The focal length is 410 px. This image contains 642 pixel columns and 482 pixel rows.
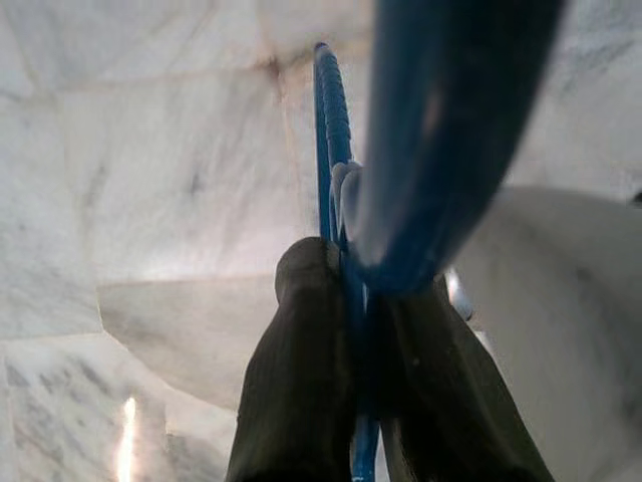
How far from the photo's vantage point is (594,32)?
1.717 feet

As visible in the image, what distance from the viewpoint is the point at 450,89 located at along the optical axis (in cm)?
6.4

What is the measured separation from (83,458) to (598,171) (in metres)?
0.991

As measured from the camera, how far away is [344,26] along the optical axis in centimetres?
55.1

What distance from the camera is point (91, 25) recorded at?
23.16 inches

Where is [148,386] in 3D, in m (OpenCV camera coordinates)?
(-0.304, 0.257, 0.705)

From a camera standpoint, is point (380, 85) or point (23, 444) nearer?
point (380, 85)

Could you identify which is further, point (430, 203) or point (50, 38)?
point (50, 38)

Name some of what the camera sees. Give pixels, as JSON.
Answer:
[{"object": "blue hanger", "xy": [336, 150]}]

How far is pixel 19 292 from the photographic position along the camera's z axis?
0.703 meters

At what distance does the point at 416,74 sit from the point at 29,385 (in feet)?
2.995

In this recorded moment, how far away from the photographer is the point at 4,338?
2.375ft

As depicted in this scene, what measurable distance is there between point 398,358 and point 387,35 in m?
0.054

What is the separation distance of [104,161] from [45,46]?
182 mm

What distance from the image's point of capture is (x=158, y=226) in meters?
0.644

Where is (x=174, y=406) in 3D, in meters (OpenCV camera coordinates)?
(-0.264, 0.296, 0.716)

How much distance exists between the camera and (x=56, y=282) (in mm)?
688

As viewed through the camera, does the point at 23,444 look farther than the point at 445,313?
Yes
